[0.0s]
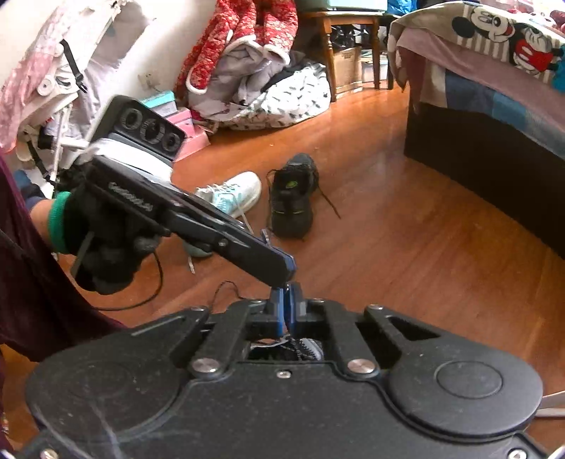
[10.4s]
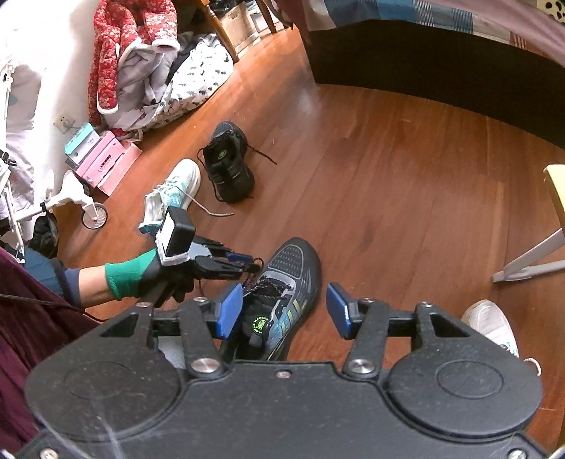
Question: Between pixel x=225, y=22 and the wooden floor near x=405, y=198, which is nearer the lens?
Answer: wooden floor near x=405, y=198

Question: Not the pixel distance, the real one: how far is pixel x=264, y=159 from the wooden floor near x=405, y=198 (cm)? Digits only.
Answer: 36.2

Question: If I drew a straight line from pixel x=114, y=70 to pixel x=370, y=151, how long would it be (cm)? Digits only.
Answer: 93.0

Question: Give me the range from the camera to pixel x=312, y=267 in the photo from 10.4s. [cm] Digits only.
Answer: 44.3

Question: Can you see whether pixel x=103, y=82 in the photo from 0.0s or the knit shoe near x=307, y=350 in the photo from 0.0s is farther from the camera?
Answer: pixel x=103, y=82 in the photo from 0.0s

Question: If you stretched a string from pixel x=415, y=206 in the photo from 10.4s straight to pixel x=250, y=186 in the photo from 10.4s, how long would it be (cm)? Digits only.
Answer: 36.9

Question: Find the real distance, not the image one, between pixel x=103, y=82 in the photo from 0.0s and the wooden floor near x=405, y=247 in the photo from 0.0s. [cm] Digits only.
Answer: 116.3

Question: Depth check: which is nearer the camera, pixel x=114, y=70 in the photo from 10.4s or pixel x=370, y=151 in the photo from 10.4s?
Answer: pixel x=370, y=151 in the photo from 10.4s

